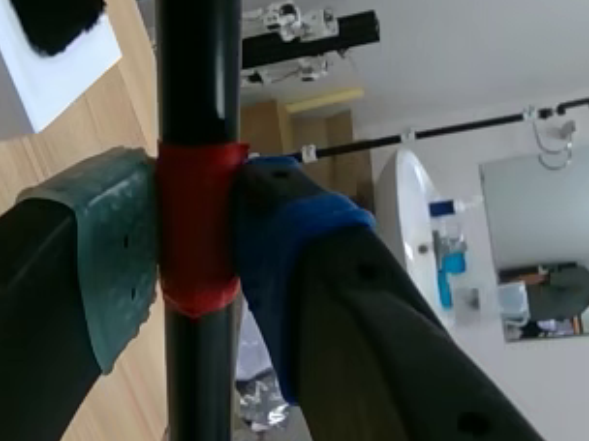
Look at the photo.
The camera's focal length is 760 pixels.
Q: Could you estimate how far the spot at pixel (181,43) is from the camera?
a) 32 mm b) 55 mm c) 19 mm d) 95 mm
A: d
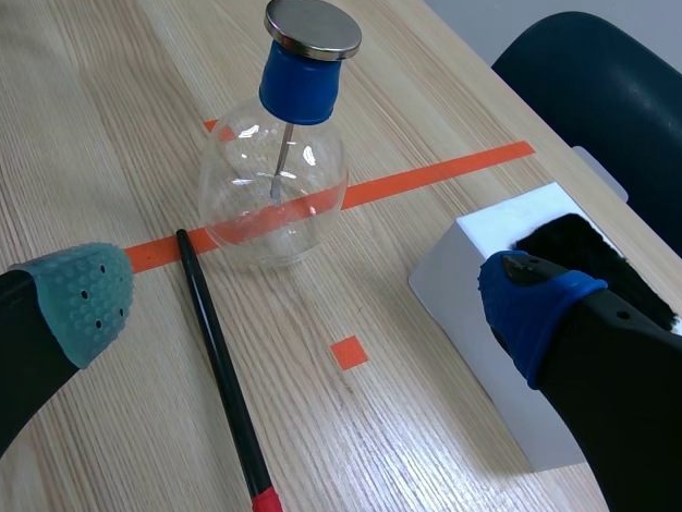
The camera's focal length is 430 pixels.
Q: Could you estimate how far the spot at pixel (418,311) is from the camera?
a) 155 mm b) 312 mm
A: b
